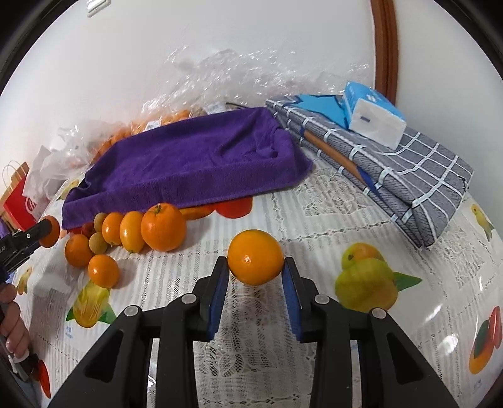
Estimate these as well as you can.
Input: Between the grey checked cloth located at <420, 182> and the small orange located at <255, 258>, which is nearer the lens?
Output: the small orange
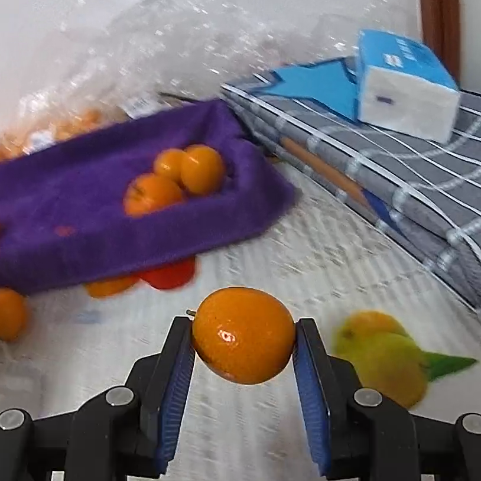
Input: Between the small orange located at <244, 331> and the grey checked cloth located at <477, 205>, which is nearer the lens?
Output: the small orange
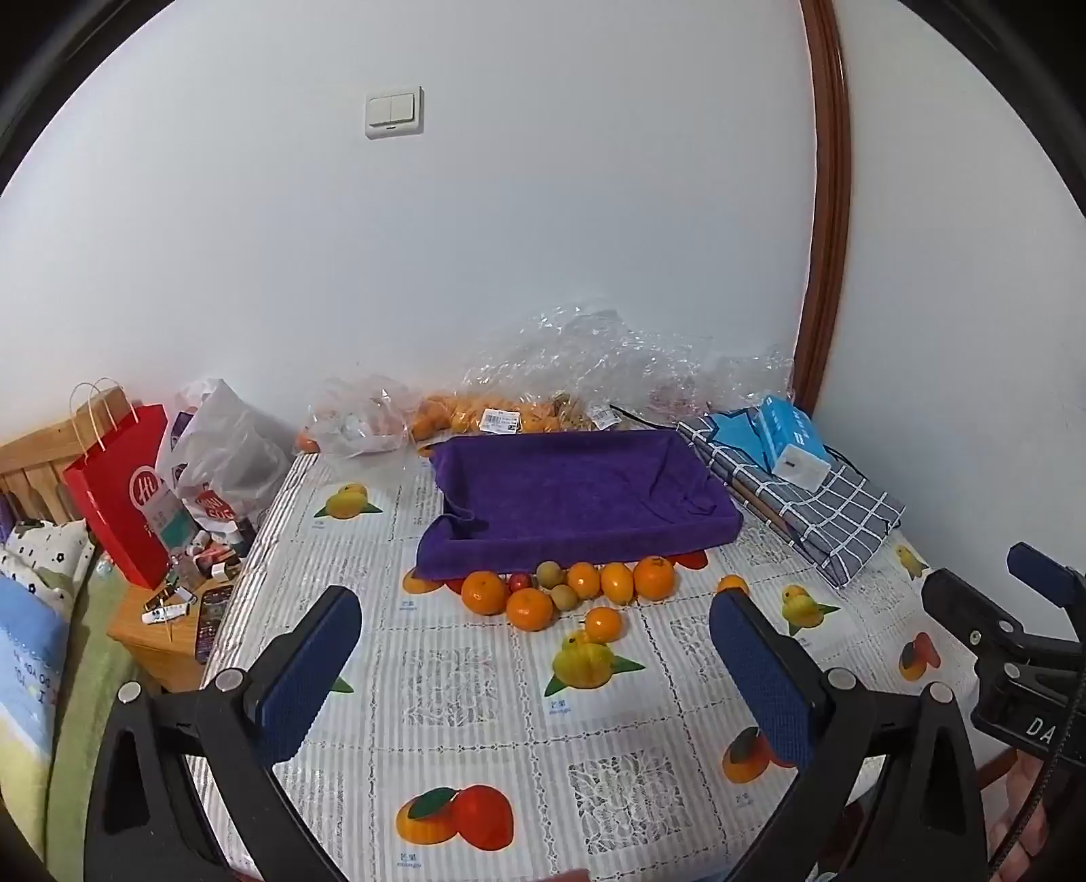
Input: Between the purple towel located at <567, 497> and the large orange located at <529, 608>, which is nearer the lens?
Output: the large orange
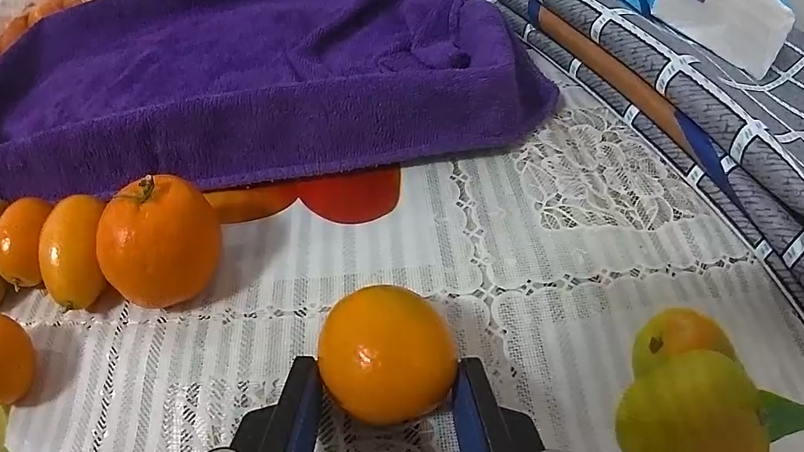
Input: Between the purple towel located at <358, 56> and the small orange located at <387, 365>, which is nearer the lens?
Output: the small orange
